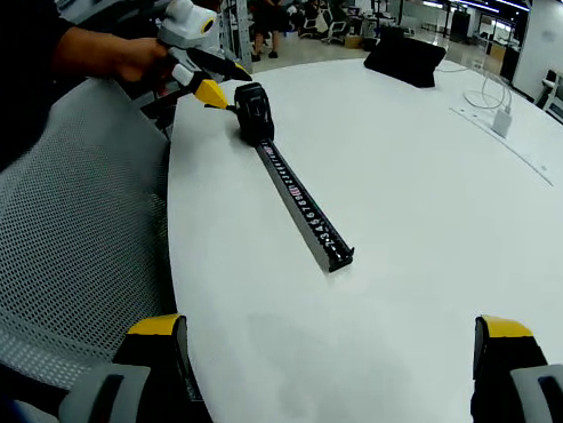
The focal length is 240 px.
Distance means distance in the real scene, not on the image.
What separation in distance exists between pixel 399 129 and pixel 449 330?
0.327 m

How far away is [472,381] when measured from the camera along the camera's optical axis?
0.377 ft

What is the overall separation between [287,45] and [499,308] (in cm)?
558.8

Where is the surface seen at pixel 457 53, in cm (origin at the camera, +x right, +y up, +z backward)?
(366.8, 353.5, -340.2)

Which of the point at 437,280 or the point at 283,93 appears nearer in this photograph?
the point at 437,280

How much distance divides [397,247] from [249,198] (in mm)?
176

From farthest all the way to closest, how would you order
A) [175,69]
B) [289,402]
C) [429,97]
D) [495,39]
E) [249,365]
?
1. [495,39]
2. [429,97]
3. [175,69]
4. [249,365]
5. [289,402]

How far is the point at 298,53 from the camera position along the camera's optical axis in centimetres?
374.4

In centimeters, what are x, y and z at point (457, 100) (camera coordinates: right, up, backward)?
(43.8, 29.1, -45.1)

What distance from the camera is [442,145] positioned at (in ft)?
1.050

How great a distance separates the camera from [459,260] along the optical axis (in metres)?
0.193

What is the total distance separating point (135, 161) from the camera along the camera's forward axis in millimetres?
317

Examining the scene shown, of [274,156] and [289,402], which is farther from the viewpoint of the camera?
[274,156]

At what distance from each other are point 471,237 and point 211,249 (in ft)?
0.928

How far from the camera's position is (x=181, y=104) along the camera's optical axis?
56.8 cm

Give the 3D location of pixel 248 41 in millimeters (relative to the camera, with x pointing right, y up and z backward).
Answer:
(-194, 798, -947)

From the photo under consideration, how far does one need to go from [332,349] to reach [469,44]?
685.5 centimetres

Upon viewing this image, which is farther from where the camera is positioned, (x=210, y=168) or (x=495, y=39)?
(x=495, y=39)

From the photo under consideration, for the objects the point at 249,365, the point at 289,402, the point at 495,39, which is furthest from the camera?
the point at 495,39

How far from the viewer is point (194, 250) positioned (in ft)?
0.815

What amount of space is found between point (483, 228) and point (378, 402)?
223mm

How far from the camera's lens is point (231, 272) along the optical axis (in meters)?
0.226

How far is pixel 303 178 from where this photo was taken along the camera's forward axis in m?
0.300
